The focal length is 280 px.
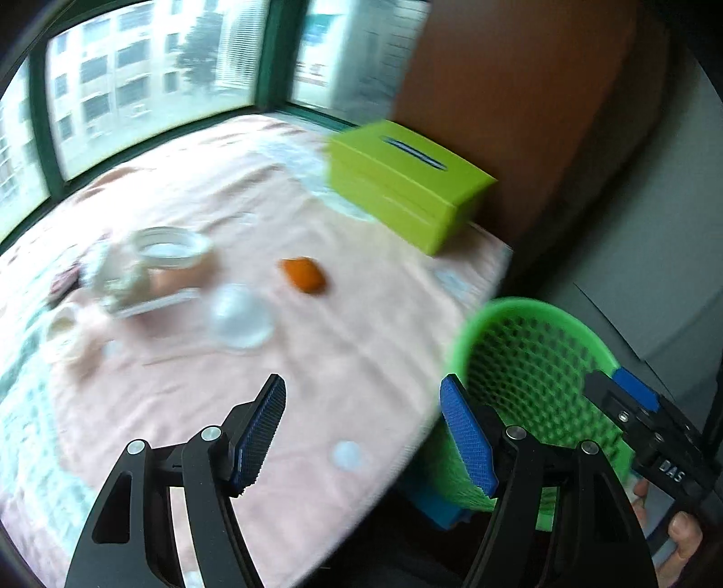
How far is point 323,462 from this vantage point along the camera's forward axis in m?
0.191

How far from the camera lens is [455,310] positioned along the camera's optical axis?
30.5 cm

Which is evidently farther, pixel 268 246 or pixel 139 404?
pixel 268 246

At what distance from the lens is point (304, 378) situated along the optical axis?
0.229 metres

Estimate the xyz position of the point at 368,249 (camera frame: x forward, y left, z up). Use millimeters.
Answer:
(338, -10, 72)

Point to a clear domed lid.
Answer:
(239, 319)

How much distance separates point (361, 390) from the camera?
0.232 meters

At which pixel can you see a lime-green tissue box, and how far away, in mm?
(406, 185), 306 mm

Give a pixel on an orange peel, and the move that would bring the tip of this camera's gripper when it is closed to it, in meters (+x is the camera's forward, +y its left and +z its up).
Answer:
[302,273], offset (0.144, 0.058, 0.069)

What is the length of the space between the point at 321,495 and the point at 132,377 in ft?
0.644

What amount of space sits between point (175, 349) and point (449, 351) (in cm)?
26.9

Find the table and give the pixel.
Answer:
(361,362)

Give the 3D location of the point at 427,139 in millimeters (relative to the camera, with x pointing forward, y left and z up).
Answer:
(376, -106, 269)

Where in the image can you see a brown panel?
[519, 91]

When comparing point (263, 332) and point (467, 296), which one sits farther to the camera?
point (467, 296)

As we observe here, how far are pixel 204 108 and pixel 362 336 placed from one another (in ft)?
2.402

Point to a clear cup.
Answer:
[169,251]

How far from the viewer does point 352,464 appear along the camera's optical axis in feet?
0.636

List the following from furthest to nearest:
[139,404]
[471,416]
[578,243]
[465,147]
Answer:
1. [578,243]
2. [465,147]
3. [139,404]
4. [471,416]

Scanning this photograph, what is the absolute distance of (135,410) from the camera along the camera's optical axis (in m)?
0.171

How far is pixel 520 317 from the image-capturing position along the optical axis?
1.011ft

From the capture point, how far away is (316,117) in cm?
61.0

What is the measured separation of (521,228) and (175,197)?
1.810ft
